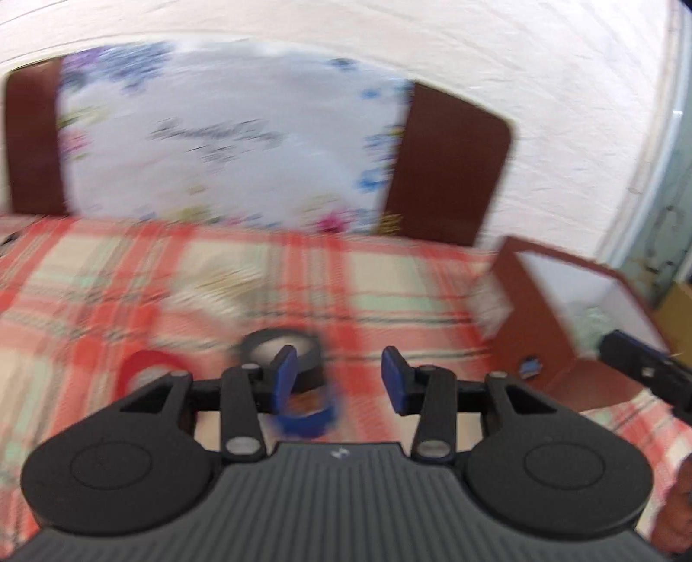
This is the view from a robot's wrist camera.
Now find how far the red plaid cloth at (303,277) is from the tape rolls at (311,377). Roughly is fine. roughly 155 mm
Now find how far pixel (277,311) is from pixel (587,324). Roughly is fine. roughly 411 mm
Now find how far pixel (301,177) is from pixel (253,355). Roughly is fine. roughly 267 mm
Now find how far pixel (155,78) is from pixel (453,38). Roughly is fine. roughly 402 mm
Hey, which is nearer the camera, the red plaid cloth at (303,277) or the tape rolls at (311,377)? the tape rolls
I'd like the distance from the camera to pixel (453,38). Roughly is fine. roughly 341 mm
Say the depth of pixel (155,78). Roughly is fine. roughly 294 mm
